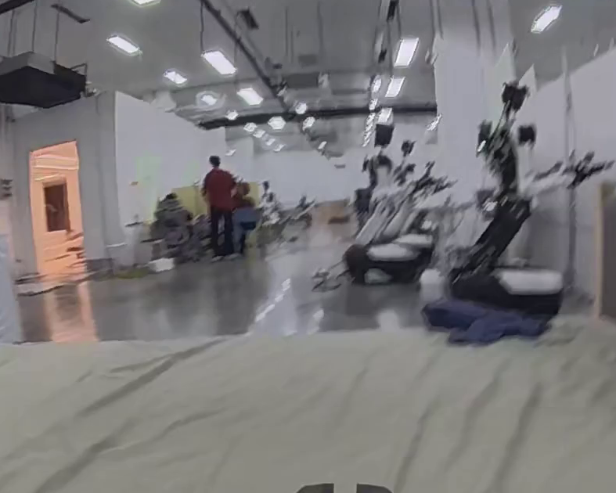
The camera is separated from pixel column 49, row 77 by 627 centimetres.
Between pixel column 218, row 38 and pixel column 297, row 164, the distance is 280 centimetres.
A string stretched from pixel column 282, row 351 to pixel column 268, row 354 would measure 4 centimetres.
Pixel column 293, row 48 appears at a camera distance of 822 centimetres.
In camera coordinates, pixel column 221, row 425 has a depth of 65 centimetres.
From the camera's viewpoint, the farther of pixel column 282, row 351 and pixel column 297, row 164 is pixel column 297, row 164.
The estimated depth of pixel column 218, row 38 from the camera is 762 centimetres.
